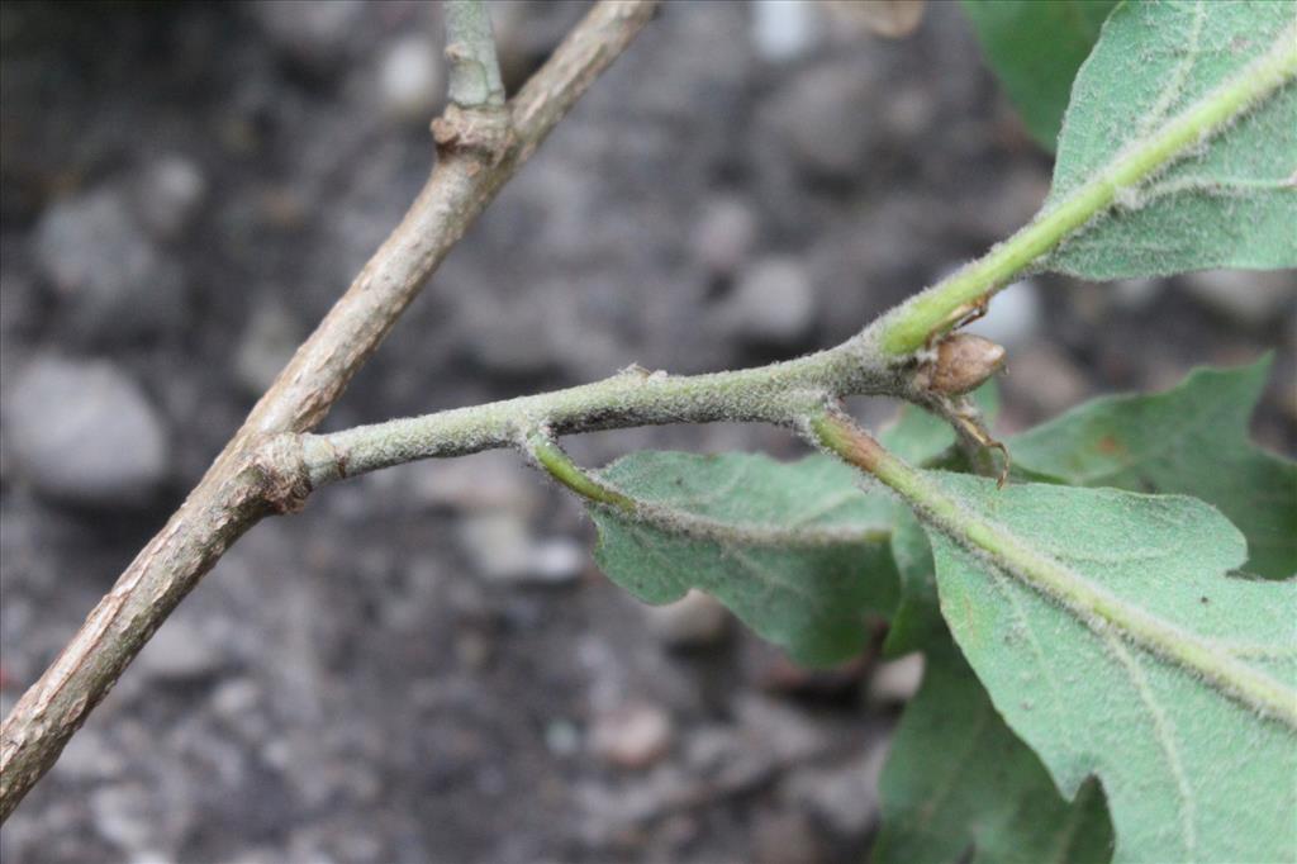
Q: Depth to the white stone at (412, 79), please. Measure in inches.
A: 7.9 in
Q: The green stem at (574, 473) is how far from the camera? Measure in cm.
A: 12.1 cm
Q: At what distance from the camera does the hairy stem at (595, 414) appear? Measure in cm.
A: 12.1 cm
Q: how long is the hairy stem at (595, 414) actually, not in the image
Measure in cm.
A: 4.1 cm
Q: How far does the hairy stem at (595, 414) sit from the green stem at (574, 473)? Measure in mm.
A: 4 mm
